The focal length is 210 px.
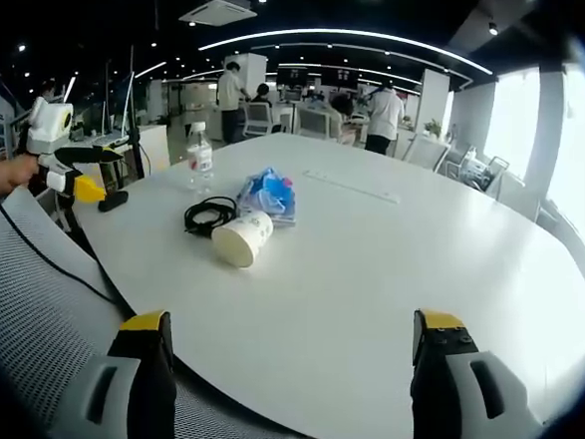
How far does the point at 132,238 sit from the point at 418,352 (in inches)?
17.97

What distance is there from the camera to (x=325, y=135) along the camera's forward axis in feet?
7.473

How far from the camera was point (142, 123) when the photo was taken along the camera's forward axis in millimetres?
4152

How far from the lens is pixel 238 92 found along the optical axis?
3123 millimetres

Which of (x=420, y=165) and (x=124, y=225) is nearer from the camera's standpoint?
(x=124, y=225)

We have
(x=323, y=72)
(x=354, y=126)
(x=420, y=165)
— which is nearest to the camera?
(x=420, y=165)

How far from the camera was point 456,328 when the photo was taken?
2.64 inches

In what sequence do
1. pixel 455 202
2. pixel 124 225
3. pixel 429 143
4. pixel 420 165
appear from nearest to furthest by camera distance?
pixel 124 225, pixel 455 202, pixel 429 143, pixel 420 165

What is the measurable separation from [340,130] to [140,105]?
213.08 inches

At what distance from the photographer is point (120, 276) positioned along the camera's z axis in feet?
0.816

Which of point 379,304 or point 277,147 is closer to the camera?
point 379,304

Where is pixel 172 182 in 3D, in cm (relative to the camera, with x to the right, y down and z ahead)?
(-35.6, -11.4, 55.3)

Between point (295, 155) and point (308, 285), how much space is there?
644 millimetres

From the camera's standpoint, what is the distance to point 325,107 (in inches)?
85.48

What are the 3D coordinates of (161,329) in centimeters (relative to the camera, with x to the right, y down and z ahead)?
(-6.0, 5.1, 7.4)

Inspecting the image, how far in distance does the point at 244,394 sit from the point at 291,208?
34.7 centimetres

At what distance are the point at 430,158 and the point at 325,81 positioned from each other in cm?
228.1

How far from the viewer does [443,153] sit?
1349 mm

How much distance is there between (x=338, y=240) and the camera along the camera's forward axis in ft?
1.264

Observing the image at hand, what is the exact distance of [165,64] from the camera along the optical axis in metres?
4.108

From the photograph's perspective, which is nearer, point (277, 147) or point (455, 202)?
point (455, 202)

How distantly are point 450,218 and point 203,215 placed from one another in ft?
2.202

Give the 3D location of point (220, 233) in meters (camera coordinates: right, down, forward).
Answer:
(-0.103, 0.021, 0.292)
